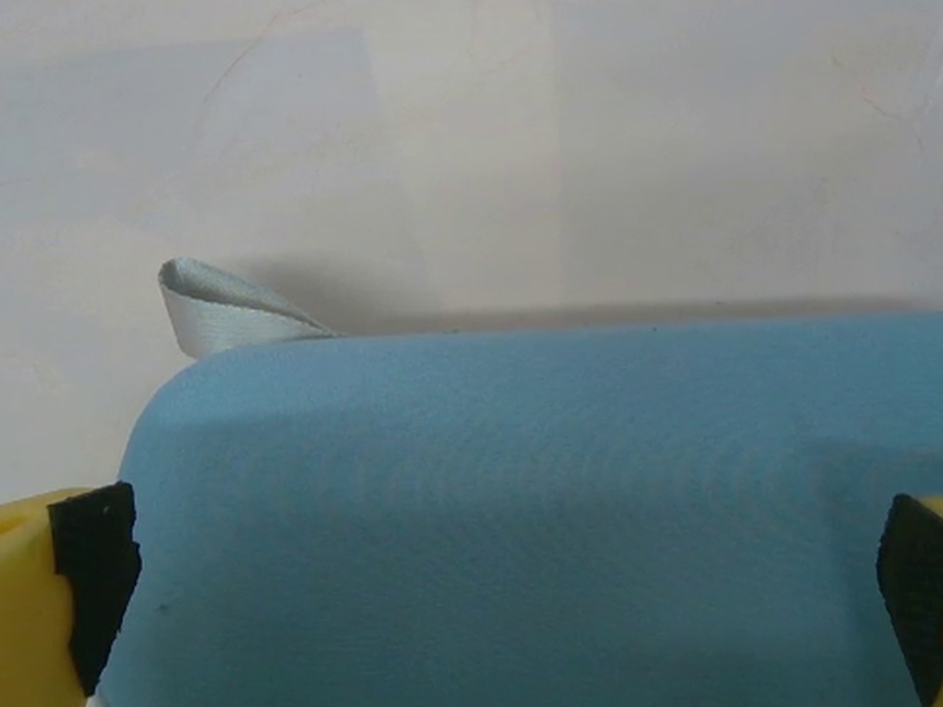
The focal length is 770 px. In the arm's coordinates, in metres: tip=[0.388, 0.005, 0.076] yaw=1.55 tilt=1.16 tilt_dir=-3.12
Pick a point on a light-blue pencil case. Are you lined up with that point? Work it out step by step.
Light-blue pencil case: pixel (618, 511)
Where the gripper would land if it went straight down: (520, 589)
Error right in the picture ≈ 0.015 m
Error up in the picture ≈ 0.011 m
Picture right, in the arm's axes = (cos(yaw), sin(yaw)) = (cos(1.55), sin(1.55)) = (0.021, 1.000)
Picture up, in the arm's axes = (-sin(yaw), cos(yaw)) = (-1.000, 0.021)
Move = error right · picture right + error up · picture up = 0.015 · (0.021, 1.000) + 0.011 · (-1.000, 0.021) = (-0.011, 0.015) m
Goal = tip + move = (0.388, 0.005) + (-0.011, 0.015) = (0.377, 0.020) m
Length of the move = √((-0.011)² + 0.015²) = 0.019 m
Lined up (within 0.02 m)? 0.019 < 0.02, so yes
